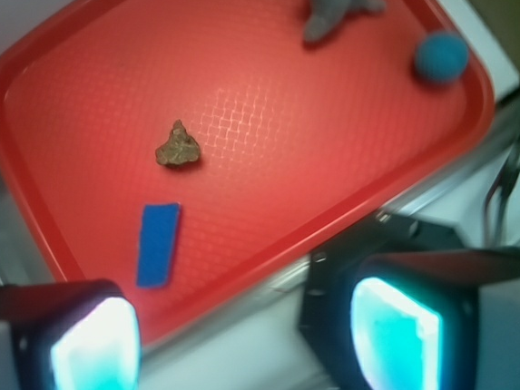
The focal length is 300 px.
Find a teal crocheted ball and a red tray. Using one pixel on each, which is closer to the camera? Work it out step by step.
Teal crocheted ball: at (442, 55), depth ≈ 23.2 cm
Red tray: at (82, 27), depth ≈ 27.6 cm
Compare the depths: 23.2 < 27.6
Answer: teal crocheted ball
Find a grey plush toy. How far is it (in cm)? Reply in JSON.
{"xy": [331, 0], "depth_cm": 22.8}
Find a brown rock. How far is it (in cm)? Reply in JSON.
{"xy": [180, 148], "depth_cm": 23.7}
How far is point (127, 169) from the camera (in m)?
0.267
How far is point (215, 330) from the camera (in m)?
0.257
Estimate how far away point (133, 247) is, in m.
0.264
